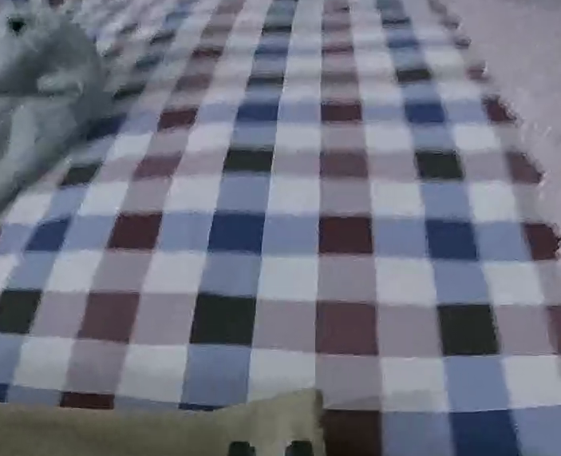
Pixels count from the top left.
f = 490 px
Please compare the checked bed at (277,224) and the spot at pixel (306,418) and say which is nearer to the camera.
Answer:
spot at pixel (306,418)
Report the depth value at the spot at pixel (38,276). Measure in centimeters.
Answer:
21
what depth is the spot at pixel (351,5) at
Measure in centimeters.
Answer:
43
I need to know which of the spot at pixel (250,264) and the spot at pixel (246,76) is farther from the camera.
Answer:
spot at pixel (246,76)
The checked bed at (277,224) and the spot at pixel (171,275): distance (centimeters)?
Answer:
5
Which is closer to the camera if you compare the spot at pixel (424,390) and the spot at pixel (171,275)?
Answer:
spot at pixel (424,390)
